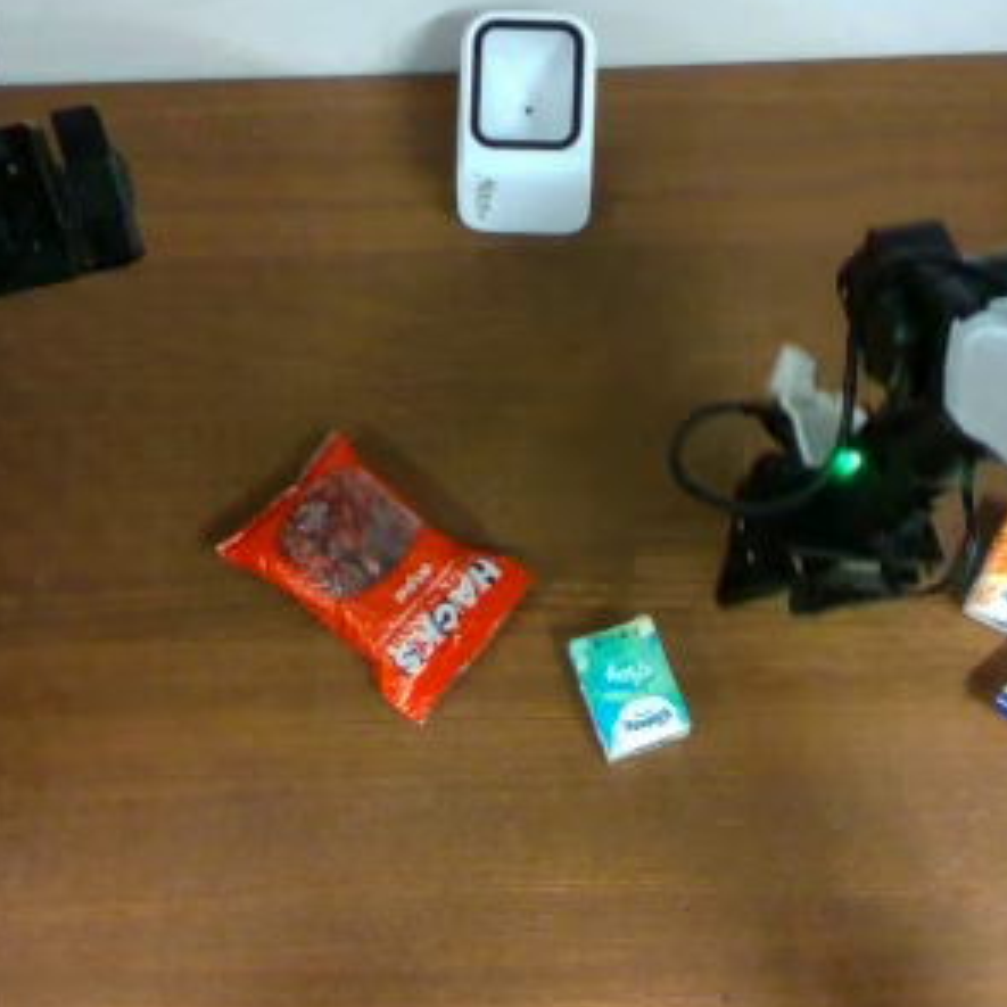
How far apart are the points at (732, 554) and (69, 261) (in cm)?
39.1
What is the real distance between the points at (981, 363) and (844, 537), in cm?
17.4
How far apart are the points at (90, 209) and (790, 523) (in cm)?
37.0
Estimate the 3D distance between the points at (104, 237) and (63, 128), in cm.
4.8
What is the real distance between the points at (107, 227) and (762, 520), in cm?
36.1
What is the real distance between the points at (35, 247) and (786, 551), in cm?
38.6
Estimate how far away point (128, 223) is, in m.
0.666
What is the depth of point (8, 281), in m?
0.657
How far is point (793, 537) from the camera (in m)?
0.790
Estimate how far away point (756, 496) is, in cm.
82.8
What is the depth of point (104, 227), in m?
0.667
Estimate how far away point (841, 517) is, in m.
0.796
